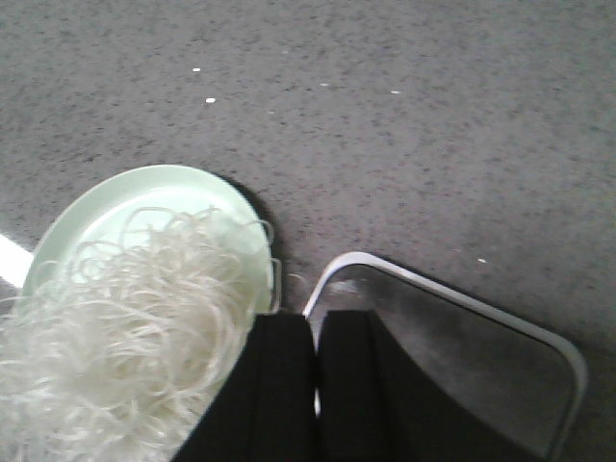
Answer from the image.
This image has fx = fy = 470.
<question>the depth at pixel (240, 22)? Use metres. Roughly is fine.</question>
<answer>0.39 m</answer>
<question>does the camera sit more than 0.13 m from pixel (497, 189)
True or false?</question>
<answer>True</answer>
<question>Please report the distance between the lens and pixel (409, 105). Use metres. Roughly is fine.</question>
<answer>0.33 m</answer>
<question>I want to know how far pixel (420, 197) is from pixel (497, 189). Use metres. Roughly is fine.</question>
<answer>0.05 m</answer>
